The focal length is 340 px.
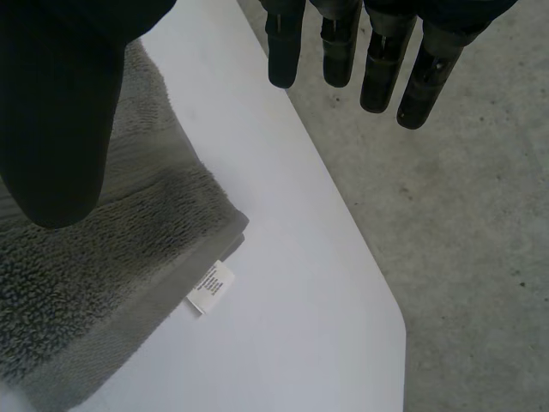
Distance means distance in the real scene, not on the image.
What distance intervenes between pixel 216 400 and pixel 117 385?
2.70 inches

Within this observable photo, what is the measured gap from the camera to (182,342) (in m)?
0.206

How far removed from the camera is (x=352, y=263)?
0.529 metres

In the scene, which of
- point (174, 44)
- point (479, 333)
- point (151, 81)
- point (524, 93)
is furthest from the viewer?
point (479, 333)

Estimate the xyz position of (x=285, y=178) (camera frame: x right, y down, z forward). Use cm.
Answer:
(1.8, -3.2, 45.0)

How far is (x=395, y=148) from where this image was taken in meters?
0.590

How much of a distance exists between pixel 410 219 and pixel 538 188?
195 millimetres

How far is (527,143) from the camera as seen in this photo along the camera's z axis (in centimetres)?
51.6

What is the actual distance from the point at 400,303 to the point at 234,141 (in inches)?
19.14

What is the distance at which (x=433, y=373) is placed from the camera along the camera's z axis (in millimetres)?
671

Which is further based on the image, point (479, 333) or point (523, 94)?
point (479, 333)

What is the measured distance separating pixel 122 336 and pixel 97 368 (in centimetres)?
1.9

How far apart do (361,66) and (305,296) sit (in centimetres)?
41.6

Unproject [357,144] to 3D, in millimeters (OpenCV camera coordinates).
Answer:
(156, -106, 614)

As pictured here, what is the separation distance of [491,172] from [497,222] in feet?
0.281

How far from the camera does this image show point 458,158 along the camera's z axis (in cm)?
55.7

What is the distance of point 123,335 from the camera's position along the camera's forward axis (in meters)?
0.177

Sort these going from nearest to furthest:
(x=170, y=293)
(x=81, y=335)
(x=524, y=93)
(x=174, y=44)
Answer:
(x=81, y=335), (x=170, y=293), (x=174, y=44), (x=524, y=93)

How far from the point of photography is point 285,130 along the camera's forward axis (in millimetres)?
534

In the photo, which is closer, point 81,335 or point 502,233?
point 81,335

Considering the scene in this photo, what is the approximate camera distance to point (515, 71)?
50.0 cm

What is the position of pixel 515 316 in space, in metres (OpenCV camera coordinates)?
(0.428, 0.198, 0.586)

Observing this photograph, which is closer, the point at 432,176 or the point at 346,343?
the point at 346,343
